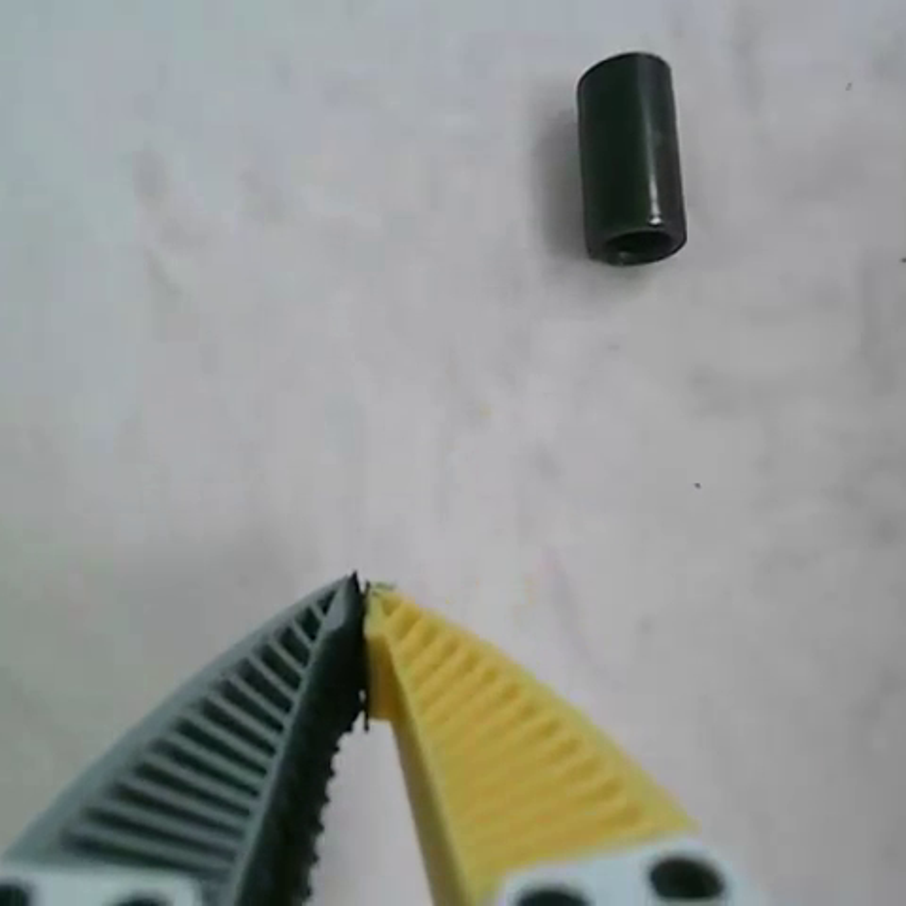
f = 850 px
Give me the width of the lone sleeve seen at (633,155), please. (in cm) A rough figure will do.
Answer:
about 2 cm
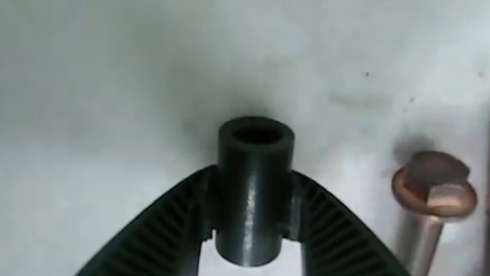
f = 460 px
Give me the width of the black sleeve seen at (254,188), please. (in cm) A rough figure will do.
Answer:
about 3 cm
